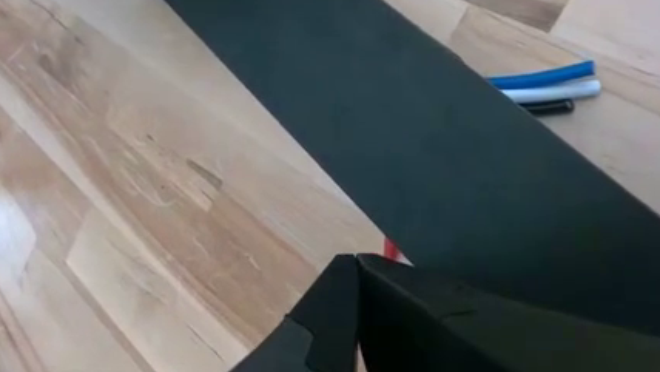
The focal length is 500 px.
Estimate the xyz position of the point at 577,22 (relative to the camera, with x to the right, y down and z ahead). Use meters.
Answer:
(0.083, -0.055, 0.170)

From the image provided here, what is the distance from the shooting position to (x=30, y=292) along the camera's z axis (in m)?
0.315

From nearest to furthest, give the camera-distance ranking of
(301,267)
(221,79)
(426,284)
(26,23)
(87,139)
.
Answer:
(426,284)
(301,267)
(221,79)
(87,139)
(26,23)

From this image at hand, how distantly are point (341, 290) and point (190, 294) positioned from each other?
181 millimetres

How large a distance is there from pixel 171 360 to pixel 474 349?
22.9 cm

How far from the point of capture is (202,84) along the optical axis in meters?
0.253

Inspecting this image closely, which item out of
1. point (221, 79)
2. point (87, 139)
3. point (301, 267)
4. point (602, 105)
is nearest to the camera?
point (602, 105)

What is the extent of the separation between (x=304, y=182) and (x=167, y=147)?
0.293ft

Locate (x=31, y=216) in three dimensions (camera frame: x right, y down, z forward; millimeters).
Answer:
(-198, 21, 320)

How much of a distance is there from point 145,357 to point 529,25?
0.238 m

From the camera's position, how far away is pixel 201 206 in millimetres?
248

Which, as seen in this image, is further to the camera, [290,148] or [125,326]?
[125,326]

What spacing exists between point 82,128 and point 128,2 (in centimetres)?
8.2

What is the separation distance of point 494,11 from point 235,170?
0.431 ft

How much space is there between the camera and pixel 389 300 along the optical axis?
8.2 centimetres

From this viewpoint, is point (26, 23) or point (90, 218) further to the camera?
point (26, 23)

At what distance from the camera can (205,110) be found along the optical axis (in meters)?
0.250

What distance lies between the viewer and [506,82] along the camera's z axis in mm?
176

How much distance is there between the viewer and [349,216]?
0.207 m

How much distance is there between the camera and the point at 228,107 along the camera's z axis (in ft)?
0.797

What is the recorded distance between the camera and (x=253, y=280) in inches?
9.00

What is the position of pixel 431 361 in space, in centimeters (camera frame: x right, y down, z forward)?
(1.3, 2.3, 6.5)

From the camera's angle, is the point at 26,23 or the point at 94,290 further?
the point at 26,23
